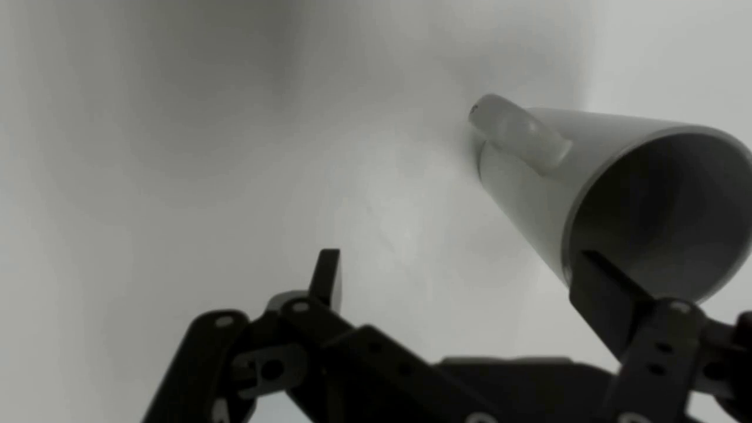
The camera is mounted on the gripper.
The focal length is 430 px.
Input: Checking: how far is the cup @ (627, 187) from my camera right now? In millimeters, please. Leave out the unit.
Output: 233
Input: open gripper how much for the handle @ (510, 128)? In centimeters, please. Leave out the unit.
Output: 1.7
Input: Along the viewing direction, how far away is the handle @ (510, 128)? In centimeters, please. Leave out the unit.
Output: 17.4
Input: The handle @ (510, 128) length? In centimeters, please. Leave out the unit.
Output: 4.3
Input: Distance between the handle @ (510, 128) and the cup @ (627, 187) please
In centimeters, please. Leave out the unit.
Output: 10.3
